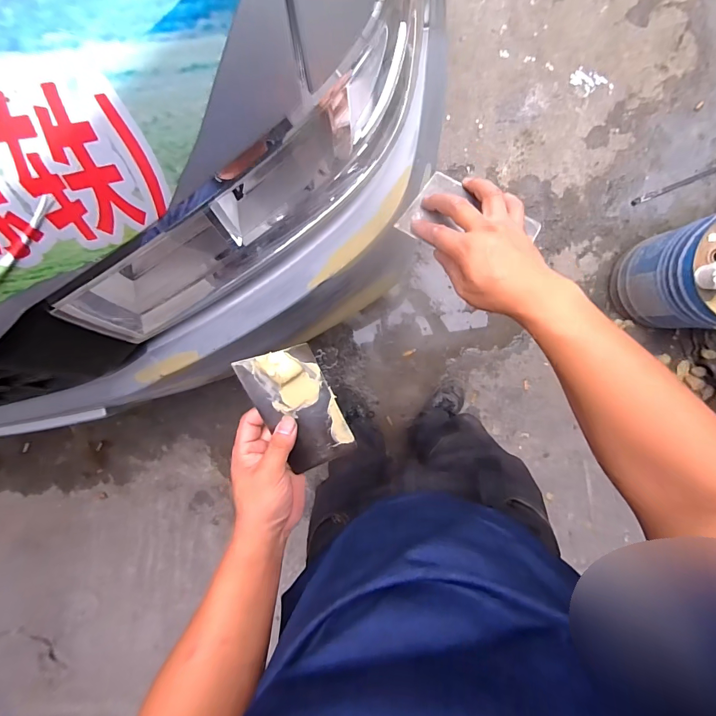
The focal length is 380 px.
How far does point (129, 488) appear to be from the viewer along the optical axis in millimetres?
1390

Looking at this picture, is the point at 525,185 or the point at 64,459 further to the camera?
the point at 64,459

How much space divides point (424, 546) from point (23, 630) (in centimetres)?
190.2

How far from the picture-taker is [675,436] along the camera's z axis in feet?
0.918

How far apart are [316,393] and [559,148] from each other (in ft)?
3.982

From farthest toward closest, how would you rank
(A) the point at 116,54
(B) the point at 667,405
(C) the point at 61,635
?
(C) the point at 61,635 → (B) the point at 667,405 → (A) the point at 116,54

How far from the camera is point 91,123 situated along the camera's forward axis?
0.658ft

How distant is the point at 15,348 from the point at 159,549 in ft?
4.389

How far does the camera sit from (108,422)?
1.300 meters

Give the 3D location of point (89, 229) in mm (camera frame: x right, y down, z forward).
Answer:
(-172, -83, 246)

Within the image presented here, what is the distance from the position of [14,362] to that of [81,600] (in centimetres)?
148.4

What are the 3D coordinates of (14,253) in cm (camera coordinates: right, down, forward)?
(-21.7, -6.6, 24.4)

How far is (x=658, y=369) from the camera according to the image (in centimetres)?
30.0

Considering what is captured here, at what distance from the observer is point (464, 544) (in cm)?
34.3

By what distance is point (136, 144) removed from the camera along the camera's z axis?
0.707ft

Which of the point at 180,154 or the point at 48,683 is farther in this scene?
the point at 48,683

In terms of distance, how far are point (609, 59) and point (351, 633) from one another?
61.99 inches

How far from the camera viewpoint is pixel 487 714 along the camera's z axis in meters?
0.195

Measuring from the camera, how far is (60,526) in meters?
1.471

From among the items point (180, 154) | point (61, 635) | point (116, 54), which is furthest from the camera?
point (61, 635)

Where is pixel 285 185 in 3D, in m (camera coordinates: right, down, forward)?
(-0.077, -0.185, 0.405)

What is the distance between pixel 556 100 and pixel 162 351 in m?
1.323

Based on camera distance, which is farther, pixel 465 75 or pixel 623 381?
pixel 465 75
